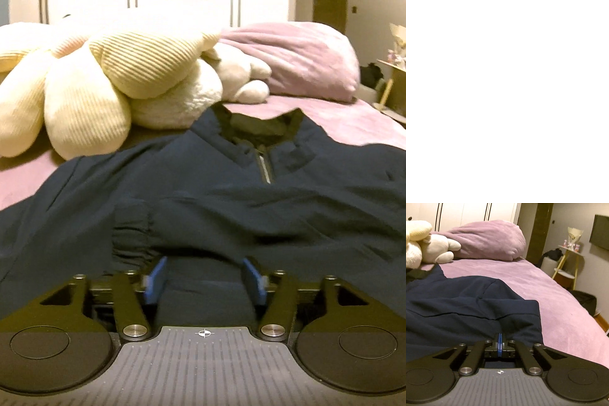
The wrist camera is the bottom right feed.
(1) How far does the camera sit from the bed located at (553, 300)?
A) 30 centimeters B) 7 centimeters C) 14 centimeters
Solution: A
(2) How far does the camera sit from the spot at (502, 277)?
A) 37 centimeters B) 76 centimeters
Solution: A
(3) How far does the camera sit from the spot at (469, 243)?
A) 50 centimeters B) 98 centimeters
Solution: A
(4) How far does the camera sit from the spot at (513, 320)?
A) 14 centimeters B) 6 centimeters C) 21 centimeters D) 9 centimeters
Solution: A
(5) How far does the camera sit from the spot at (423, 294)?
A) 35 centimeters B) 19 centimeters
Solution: B
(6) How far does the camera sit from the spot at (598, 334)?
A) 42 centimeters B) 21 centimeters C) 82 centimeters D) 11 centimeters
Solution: B
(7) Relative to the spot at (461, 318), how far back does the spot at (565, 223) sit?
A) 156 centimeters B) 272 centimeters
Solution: A
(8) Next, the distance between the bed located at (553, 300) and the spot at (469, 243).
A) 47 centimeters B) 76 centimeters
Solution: A
